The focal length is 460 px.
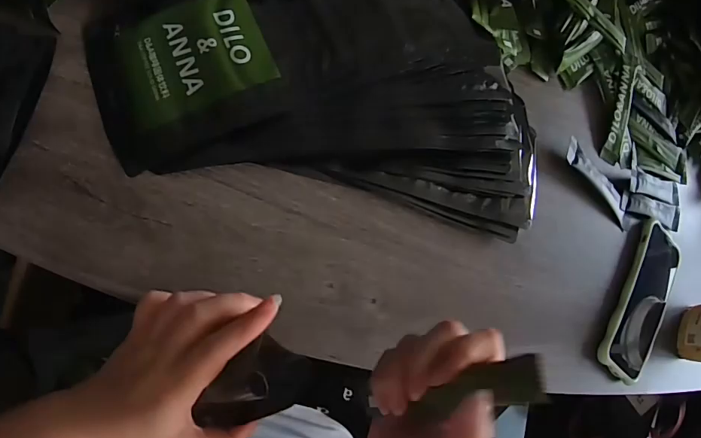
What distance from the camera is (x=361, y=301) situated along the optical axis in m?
0.315

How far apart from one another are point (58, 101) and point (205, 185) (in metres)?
0.120

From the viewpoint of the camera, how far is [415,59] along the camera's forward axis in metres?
0.295

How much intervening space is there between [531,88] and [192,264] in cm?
31.9

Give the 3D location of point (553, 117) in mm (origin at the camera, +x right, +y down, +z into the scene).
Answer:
(191, -80, 390)

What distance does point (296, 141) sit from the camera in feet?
0.936

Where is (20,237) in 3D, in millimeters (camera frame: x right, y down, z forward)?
(-210, 21, 246)

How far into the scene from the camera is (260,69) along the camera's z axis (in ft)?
0.897

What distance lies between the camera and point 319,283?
0.307 meters

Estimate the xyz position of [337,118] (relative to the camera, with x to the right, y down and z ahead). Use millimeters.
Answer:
(-8, -63, 288)

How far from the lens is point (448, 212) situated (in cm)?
33.5

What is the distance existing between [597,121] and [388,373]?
0.328m

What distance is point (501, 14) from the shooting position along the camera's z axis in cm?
34.6

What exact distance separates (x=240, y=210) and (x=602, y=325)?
346 millimetres

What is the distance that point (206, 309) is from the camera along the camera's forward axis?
23.1cm

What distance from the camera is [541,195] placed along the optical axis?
14.27 inches

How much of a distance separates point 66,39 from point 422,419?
335 millimetres
